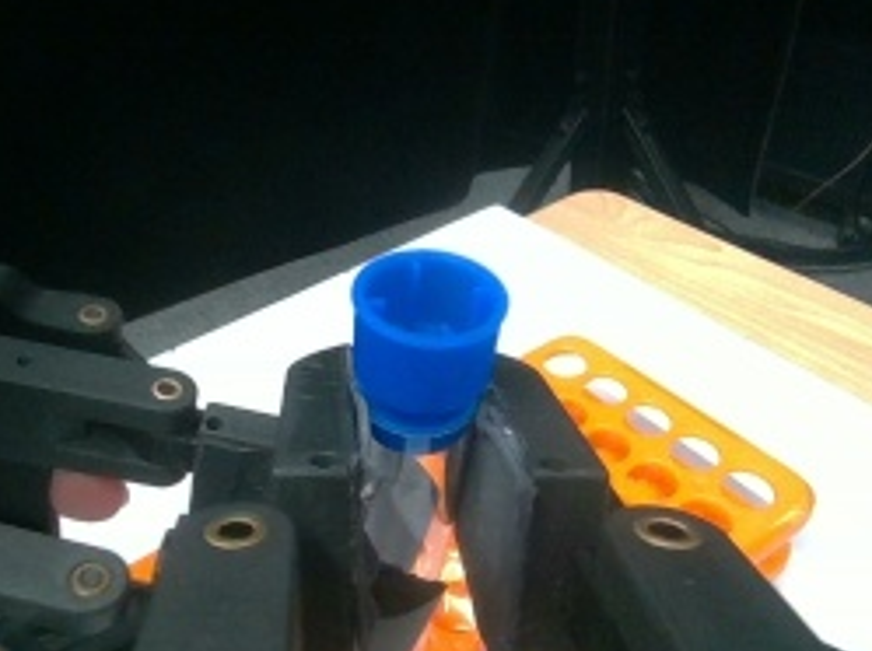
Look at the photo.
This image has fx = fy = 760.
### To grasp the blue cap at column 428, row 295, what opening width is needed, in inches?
The blue cap at column 428, row 295: about 0.5 in.

